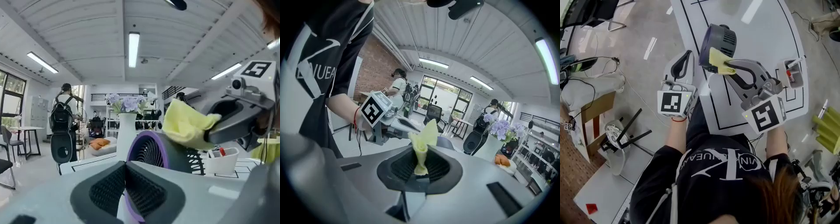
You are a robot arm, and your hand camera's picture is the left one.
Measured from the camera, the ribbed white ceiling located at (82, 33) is 1.49 m away.
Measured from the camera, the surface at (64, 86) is 1.22 m away.
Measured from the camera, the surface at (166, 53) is 2.47 m away.
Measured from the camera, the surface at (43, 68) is 2.18 m away.
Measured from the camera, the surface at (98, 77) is 3.67 m away.
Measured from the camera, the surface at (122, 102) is 0.35 m away.
